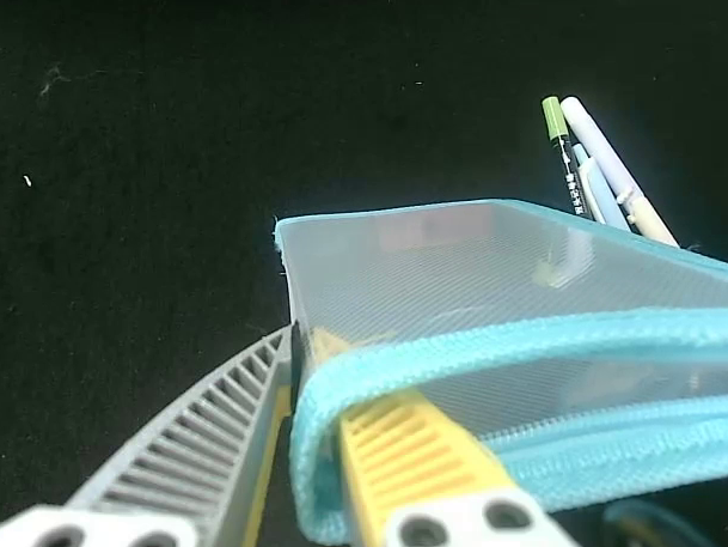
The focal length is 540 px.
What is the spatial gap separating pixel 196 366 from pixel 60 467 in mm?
81

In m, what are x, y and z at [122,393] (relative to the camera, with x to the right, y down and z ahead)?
(-0.125, 0.062, 0.280)

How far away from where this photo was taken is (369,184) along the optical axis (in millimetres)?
311

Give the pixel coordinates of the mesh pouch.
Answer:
(463, 274)

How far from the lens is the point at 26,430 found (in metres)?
0.275

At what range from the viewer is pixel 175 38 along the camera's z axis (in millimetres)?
327

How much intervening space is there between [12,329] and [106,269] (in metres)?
0.057

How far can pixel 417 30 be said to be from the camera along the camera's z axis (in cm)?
33.5

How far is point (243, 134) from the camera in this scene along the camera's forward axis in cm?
31.5

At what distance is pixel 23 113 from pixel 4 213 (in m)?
0.062

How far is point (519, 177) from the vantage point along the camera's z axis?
1.039 feet

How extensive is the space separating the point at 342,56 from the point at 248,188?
3.96 inches

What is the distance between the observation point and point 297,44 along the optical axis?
0.330 metres

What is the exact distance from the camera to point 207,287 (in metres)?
0.295

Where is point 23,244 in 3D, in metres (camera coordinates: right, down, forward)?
(-0.188, -0.016, 0.297)
